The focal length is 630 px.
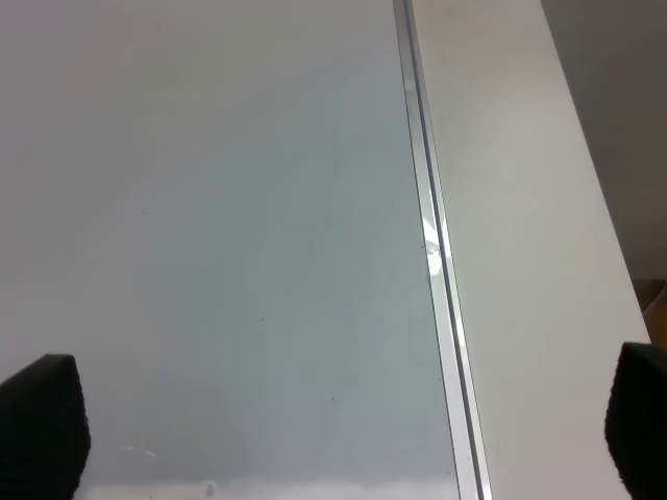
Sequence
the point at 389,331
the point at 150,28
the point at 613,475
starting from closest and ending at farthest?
the point at 613,475 → the point at 389,331 → the point at 150,28

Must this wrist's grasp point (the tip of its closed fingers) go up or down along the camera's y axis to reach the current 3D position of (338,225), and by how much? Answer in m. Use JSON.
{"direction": "up", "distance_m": 0.051}

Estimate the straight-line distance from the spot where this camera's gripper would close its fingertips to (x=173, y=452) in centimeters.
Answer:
24.2

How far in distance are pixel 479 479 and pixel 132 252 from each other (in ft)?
0.830

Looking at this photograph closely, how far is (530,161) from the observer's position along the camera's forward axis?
1.591 ft

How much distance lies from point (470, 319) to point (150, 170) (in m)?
0.250

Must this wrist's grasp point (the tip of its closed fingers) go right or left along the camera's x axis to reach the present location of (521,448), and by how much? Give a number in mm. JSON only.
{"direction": "right", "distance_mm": 99}

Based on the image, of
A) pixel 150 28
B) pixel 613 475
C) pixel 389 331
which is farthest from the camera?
pixel 150 28

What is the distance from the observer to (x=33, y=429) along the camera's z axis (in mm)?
101

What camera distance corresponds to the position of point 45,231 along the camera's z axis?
42.0 cm

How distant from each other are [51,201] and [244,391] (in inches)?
7.86

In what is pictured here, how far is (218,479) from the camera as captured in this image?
32.5cm

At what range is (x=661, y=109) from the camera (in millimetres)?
763

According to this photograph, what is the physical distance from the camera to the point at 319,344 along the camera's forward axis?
0.377m

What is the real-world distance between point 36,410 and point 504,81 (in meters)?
0.515

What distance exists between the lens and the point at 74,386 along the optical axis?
116 millimetres

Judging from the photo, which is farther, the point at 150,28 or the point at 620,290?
the point at 150,28

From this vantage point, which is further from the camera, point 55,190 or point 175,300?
point 55,190

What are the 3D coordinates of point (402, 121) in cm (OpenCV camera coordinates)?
(5.7, -10.7, 50.5)

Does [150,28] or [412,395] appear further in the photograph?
[150,28]

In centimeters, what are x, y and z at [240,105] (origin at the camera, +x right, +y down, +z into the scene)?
(-7.3, -12.0, 50.7)

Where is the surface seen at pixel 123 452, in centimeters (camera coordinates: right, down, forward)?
(-10.9, 10.4, 33.2)

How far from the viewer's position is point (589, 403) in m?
0.362

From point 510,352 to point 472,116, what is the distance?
21.9 centimetres

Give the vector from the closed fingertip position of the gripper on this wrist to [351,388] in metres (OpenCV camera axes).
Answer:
(0.007, 0.046, 0.241)

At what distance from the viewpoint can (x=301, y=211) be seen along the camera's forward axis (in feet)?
1.447

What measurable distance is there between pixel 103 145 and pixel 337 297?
0.715 feet
